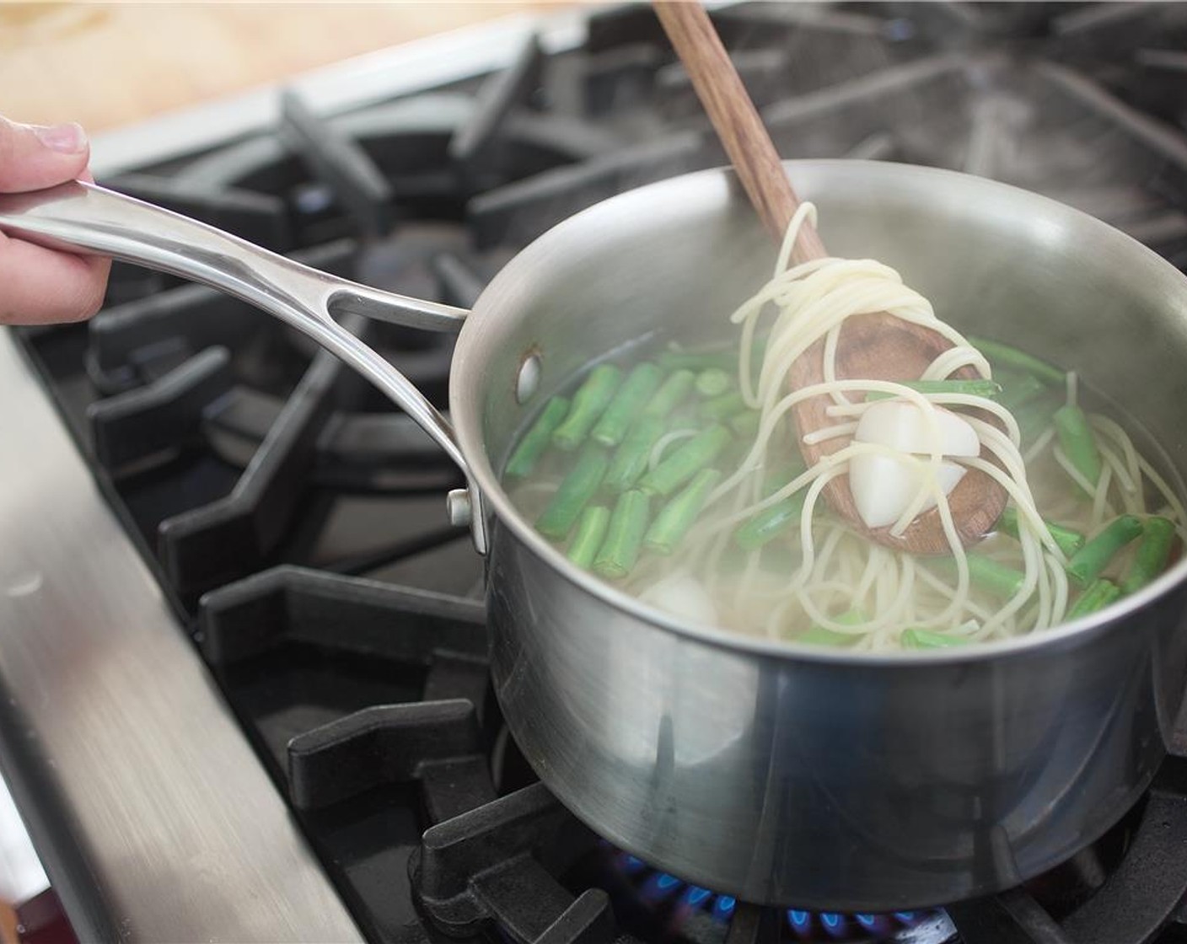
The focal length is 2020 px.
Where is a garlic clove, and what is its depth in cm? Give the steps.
Position in the image: (916, 429)
Endpoints: (858, 421), (980, 441)
Size in pixels = √((980 - 858)² + (441 - 421)²) = 124 px
Physical size ≈ 3.1 cm
Distance from the camera = focal length × physical size / size in pixels = 2020 × 3.1 / 124 = 50.5 cm
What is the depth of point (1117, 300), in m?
0.504
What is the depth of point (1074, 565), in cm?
50.1
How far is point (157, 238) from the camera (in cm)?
46.5
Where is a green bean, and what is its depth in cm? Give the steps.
Position in the image: (944, 388)
Endpoints: (866, 394), (1001, 386)
Size in pixels = √((1001 - 866)² + (394 - 386)²) = 135 px
Physical size ≈ 3.5 cm
Distance from the camera = focal length × physical size / size in pixels = 2020 × 3.5 / 135 = 52.4 cm
